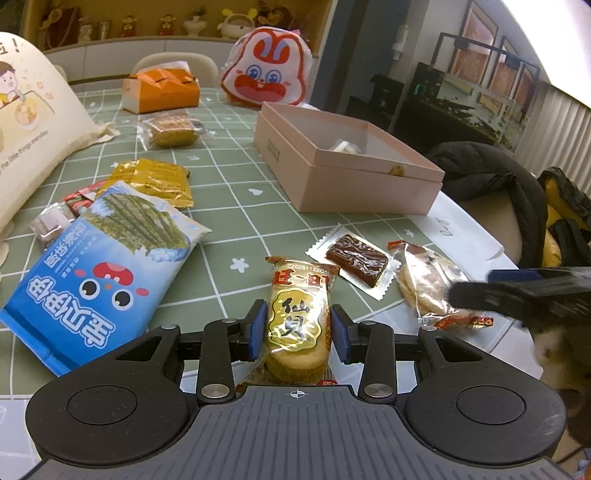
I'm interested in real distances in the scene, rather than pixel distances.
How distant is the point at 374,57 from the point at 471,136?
56.06 inches

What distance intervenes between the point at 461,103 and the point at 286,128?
7.663 feet

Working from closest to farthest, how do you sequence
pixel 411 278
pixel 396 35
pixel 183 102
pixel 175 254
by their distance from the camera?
pixel 175 254
pixel 411 278
pixel 183 102
pixel 396 35

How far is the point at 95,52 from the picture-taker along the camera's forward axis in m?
0.82

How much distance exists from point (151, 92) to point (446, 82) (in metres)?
2.43

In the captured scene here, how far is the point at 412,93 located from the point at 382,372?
2.52 m

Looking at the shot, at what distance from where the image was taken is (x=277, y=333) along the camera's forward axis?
0.410 feet

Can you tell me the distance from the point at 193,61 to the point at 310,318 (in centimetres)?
117.2

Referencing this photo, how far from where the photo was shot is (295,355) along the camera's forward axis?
117 mm

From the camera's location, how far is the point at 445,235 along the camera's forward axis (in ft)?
1.08

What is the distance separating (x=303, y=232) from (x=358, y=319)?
96 millimetres

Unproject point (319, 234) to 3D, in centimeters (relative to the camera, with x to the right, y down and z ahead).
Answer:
(2.2, -0.8, 25.5)

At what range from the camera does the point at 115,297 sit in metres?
0.13

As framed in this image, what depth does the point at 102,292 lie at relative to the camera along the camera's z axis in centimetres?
12.8

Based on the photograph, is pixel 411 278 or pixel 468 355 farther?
pixel 411 278

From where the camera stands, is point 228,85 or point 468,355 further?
point 228,85

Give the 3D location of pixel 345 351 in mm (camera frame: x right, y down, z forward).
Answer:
(19, 41, 99)

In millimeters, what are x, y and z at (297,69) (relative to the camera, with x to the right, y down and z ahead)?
(3, -411, 561)

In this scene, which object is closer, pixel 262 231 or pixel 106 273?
pixel 106 273

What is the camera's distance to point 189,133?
13.23 inches

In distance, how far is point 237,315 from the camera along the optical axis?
16.8 cm

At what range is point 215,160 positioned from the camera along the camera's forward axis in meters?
0.33

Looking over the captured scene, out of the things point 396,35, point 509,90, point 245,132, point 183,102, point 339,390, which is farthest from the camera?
point 509,90
